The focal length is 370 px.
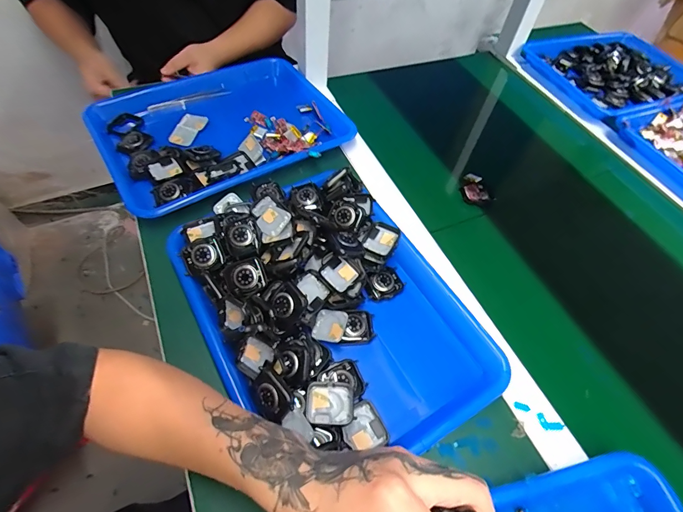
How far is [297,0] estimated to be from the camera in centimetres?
54.0

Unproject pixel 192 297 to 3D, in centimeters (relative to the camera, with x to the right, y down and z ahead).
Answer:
(-15.8, 4.4, 39.1)

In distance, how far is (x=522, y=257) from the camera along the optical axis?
0.927 m

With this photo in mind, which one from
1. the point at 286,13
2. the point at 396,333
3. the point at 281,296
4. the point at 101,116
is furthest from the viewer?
the point at 286,13

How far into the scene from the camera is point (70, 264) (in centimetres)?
120.1

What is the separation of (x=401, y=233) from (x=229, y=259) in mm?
194

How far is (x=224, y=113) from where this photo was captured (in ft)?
2.030

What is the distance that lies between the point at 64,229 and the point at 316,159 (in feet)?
3.832

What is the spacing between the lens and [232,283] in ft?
1.262

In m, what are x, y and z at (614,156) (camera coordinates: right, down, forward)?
(0.455, -0.166, 0.614)

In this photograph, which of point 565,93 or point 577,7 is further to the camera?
point 577,7

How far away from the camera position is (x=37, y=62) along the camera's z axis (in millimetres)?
915

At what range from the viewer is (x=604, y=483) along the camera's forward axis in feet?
1.062

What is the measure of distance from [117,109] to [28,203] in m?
0.959

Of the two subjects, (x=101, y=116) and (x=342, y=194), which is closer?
(x=342, y=194)

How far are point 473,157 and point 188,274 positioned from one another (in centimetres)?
77.8

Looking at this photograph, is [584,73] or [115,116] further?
[584,73]

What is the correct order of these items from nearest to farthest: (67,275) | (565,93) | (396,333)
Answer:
1. (396,333)
2. (565,93)
3. (67,275)

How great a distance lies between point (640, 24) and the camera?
1.793m

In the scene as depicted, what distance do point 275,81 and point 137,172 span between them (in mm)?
295

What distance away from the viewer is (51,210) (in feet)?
4.092

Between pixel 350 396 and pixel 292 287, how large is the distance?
0.116 metres

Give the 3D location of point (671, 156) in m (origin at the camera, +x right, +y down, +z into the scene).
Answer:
(0.533, -0.161, 0.595)
